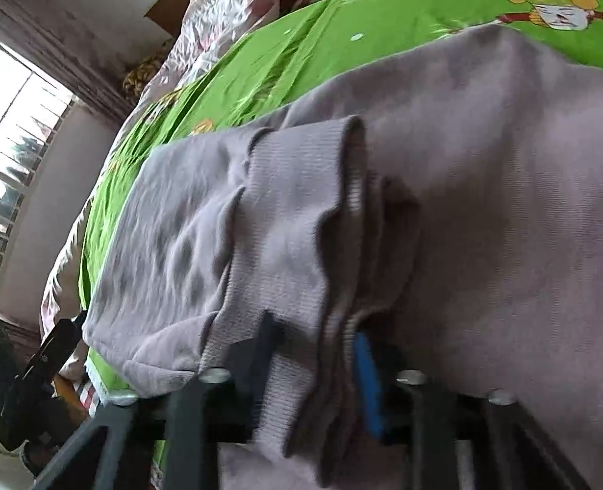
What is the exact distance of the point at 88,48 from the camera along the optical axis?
56.56 inches

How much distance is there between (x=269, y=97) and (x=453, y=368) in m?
0.28

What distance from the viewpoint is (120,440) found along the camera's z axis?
0.164 feet

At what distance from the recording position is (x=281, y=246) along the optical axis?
116mm

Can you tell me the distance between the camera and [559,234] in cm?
9.9

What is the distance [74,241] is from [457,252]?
1.00 m

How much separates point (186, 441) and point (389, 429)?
4.6 cm

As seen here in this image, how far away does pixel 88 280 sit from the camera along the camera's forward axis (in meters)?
0.42

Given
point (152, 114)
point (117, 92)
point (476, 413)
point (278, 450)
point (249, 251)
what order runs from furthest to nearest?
point (117, 92) → point (152, 114) → point (249, 251) → point (278, 450) → point (476, 413)

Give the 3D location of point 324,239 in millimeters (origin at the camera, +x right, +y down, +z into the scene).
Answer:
(8, -2, 106)

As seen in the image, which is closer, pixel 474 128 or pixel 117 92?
pixel 474 128

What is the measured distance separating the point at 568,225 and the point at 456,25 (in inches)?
8.12

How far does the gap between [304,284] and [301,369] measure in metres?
0.03

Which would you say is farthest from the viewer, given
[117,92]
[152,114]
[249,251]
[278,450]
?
[117,92]

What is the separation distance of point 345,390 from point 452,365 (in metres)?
0.05

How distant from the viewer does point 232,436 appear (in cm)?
6.4

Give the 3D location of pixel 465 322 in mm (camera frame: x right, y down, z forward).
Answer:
(70, 33, 113)

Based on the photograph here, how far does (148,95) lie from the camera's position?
3.704 ft

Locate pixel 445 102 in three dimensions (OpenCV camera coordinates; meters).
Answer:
(0.085, -0.085, 0.149)

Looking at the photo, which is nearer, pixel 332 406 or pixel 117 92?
pixel 332 406

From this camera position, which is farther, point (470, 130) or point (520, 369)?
point (470, 130)

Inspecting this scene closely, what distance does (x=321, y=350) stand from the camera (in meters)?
0.10

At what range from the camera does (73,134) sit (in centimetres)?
157.8
